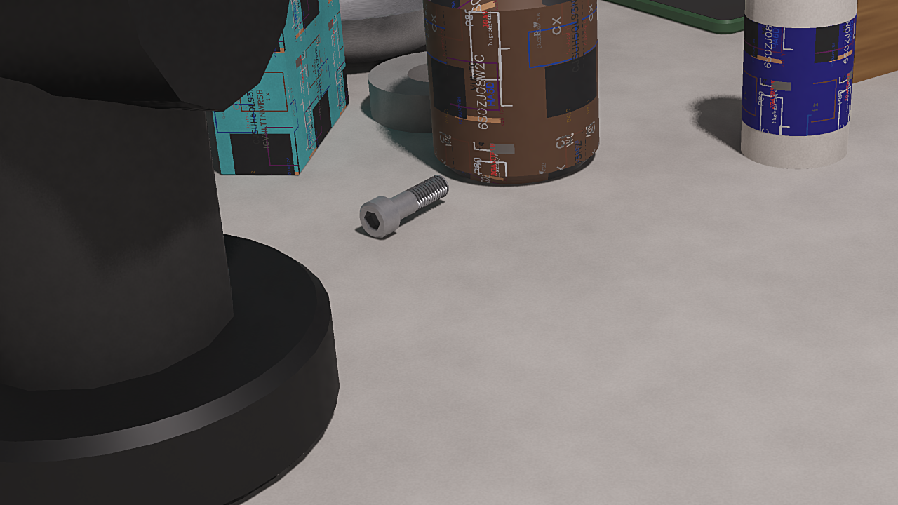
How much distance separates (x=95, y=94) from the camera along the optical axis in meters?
0.35

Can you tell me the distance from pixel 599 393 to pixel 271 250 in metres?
0.12

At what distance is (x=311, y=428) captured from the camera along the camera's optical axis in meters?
0.42

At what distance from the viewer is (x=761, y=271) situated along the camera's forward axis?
1.678ft

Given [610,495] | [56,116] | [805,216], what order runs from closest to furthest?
[56,116] → [610,495] → [805,216]

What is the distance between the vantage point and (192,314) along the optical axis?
0.41 meters

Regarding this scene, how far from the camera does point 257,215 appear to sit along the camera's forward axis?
0.59 meters

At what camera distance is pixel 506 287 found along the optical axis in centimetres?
51.3

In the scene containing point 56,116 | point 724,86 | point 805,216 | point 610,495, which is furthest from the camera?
point 724,86

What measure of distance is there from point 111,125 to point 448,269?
188 millimetres

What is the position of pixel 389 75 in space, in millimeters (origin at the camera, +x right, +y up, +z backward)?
(-30, 88, -686)

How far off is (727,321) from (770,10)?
0.16 meters

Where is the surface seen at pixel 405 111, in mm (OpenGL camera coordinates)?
(-21, 67, -662)

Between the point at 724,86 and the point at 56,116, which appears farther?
the point at 724,86

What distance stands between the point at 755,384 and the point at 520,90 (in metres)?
0.19

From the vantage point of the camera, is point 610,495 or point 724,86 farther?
point 724,86

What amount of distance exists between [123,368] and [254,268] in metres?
0.07

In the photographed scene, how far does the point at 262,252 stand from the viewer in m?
0.47

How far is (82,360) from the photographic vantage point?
391 millimetres

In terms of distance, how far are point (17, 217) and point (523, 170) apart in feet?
0.87

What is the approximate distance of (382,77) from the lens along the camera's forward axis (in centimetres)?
68.4

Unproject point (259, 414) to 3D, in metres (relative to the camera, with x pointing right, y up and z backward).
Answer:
(-0.054, -0.046, -0.393)
